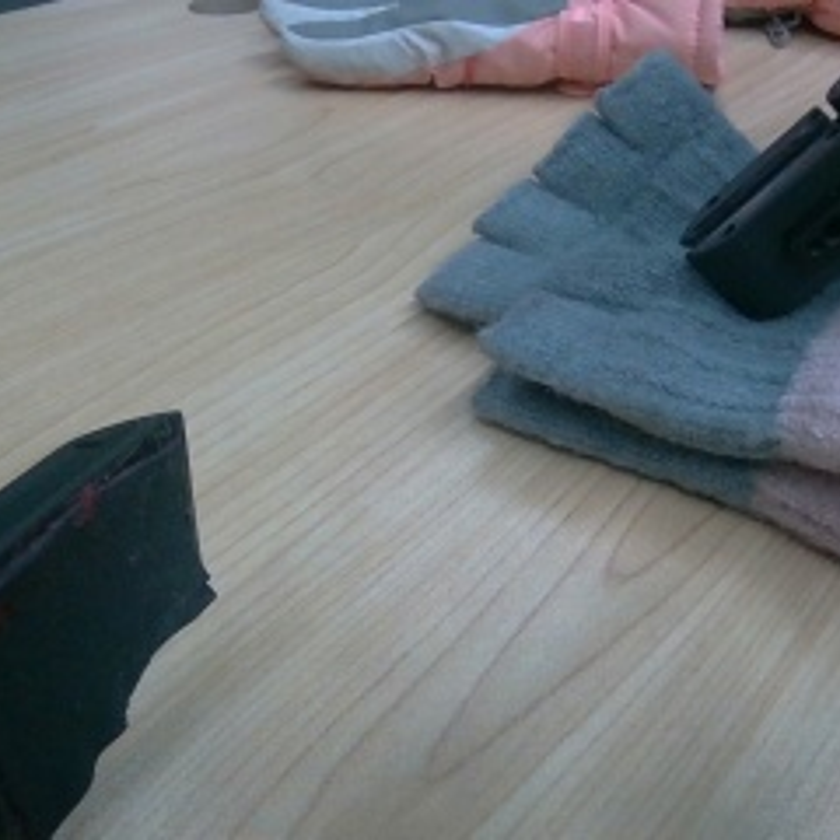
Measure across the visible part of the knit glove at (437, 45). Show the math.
Physical size ≈ 17.7 cm
Endpoints: (285, 45), (719, 45)
Size in the image = 719 − 285 = 434 px
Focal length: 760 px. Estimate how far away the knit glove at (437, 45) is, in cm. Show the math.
Distance = focal length × physical size / size in the image = 760 × 17.7 / 434 = 31.0 cm
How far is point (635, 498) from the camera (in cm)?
16.2
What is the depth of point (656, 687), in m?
0.131
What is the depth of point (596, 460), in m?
0.170
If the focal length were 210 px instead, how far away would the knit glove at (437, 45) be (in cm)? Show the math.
Distance = focal length × physical size / size in the image = 210 × 17.7 / 434 = 8.6 cm
